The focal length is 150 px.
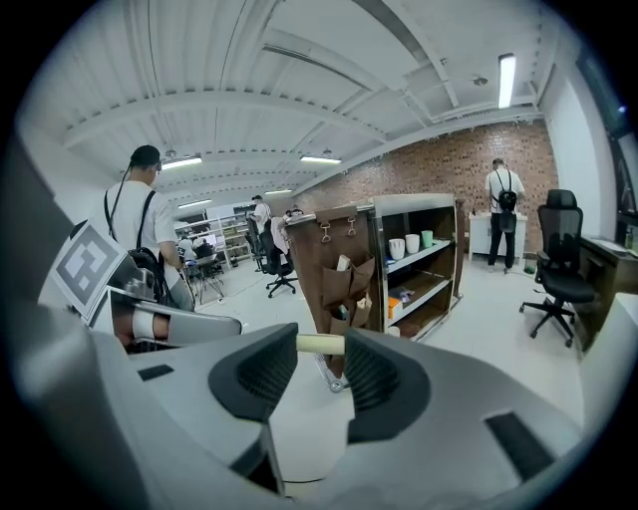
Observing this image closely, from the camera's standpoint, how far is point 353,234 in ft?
1.72

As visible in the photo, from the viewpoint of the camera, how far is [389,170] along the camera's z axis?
3.22 m

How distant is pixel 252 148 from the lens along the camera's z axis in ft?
9.49

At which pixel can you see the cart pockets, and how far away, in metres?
[348,274], 0.485 metres

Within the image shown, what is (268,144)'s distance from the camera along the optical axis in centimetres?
288.6

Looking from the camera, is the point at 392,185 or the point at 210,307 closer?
the point at 210,307

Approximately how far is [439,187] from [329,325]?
10.929 ft

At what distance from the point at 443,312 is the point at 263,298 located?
2.31m

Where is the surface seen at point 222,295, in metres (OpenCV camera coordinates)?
(-1.873, 0.800, 2.555)

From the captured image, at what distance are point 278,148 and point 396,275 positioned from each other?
375.9 centimetres

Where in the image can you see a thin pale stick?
[319,344]

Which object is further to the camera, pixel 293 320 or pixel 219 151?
pixel 219 151

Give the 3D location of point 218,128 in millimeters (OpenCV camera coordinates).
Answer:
(-1754, -2168, 1860)

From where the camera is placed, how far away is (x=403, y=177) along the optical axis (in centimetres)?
298.1

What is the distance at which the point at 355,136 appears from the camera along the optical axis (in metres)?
2.93

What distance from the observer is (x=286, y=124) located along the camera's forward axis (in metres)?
2.22

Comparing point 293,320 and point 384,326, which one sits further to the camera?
point 293,320

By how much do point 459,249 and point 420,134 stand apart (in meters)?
3.05

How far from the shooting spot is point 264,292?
8.083 feet
